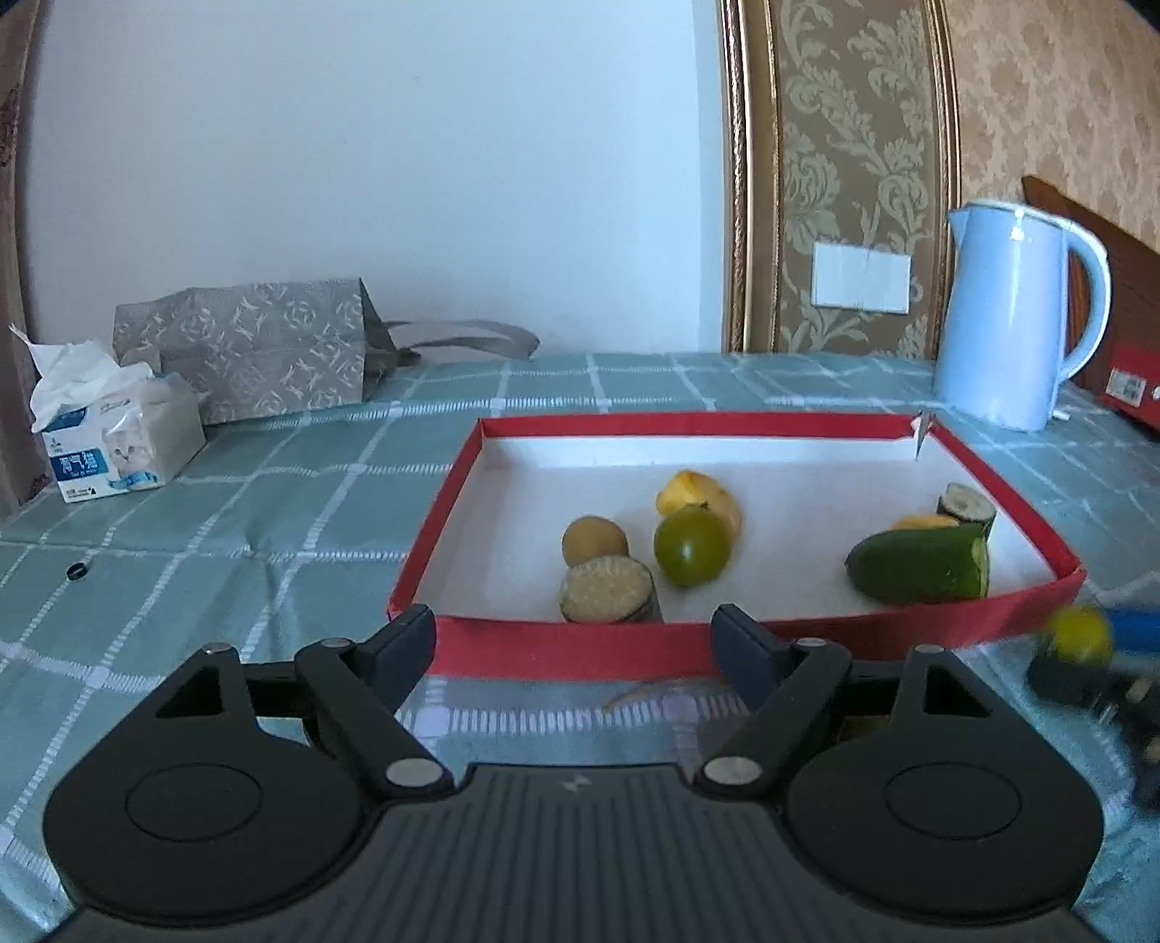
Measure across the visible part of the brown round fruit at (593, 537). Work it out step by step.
True size ≈ 2.8 cm
Edge pixels: (562, 545), (624, 531)
Size in pixels = √((624 - 562)² + (545 - 531)²) = 64 px
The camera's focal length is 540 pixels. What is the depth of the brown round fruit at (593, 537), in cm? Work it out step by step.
Depth = focal length · true size / size in pixels = 540 · 2.8 / 64 = 23.6 cm
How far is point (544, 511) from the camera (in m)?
0.30
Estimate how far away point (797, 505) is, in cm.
29.9
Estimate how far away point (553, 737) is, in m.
0.17
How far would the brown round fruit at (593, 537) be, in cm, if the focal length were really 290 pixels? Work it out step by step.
Depth = focal length · true size / size in pixels = 290 · 2.8 / 64 = 12.7 cm
